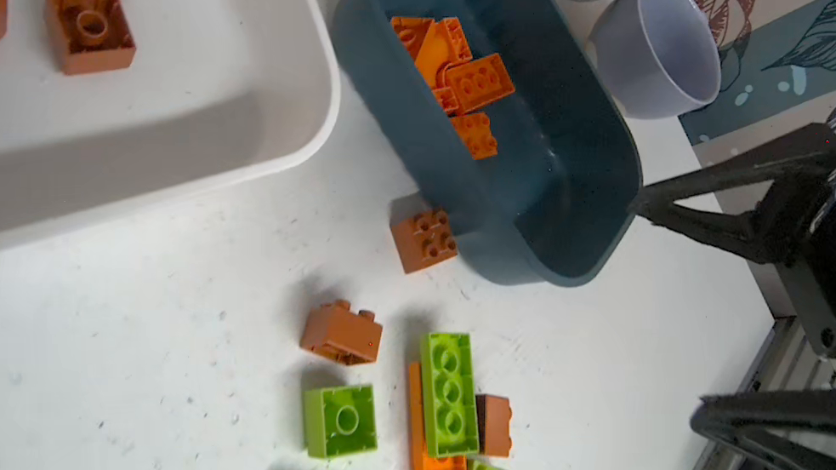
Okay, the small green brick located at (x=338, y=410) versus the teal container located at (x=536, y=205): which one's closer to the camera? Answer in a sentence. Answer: Looking at the small green brick located at (x=338, y=410) and the teal container located at (x=536, y=205), the camera sits closer to the small green brick.
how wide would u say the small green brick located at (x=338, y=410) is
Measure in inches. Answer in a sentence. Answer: A grasp on the small green brick located at (x=338, y=410) requires a jaw opening of about 1.5 in.
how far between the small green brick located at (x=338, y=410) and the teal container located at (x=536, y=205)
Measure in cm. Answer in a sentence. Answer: The direct distance between the small green brick located at (x=338, y=410) and the teal container located at (x=536, y=205) works out to 23.2 cm.
